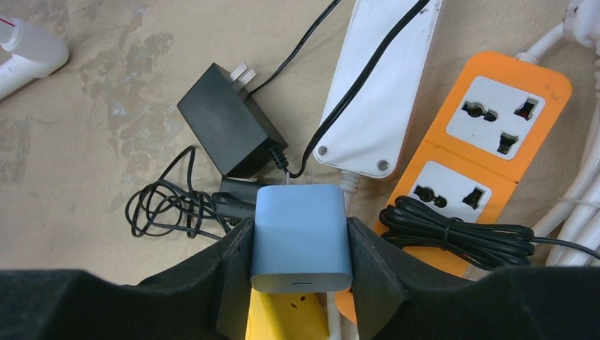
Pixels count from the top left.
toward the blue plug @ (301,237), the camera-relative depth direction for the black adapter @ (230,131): closer
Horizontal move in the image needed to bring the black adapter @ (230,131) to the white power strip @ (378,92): right.
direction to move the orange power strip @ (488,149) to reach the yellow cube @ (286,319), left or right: left
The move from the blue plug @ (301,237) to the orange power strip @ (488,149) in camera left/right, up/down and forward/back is 4 inches right, 2 inches up and 1 inch forward.
